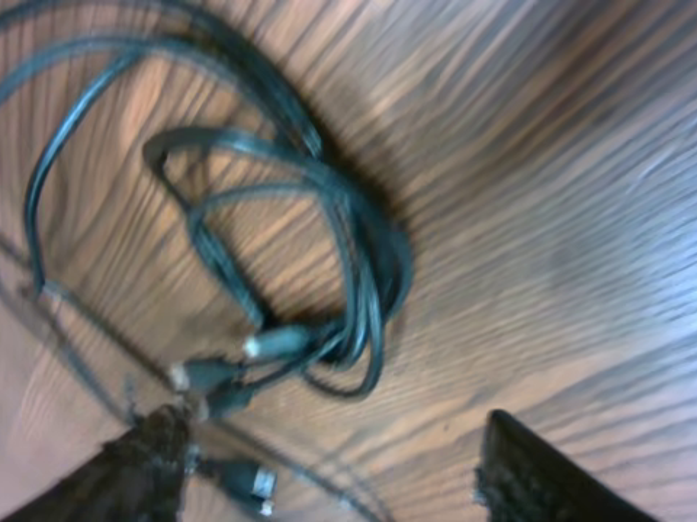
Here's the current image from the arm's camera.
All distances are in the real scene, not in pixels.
[request] How far apart, point to point, are the point at (x=402, y=63) and the point at (x=447, y=213)?
[reply] 1.7 in.
[request] The point at (x=456, y=419) closer than the point at (x=447, y=213)?
[reply] No.
[request] Tell me how far into the scene the point at (x=166, y=467) sits, measured from the camera.
[reply] 3.3 in.
[request] I'd like the distance from the camera to the point at (x=402, y=63).
[reply] 4.5 in.
[request] Camera-to-point at (x=128, y=65) range?
[reply] 6.2 in.
[request] How far back from the lens is the point at (x=9, y=364)?
[reply] 17.4 in.
[request] What's the distance between the point at (x=583, y=152) and the point at (x=9, y=364)?
[reply] 20.4 in.
[request] Compute the depth of the point at (x=583, y=152) in camera coordinates.
[reply] 4.3 in.
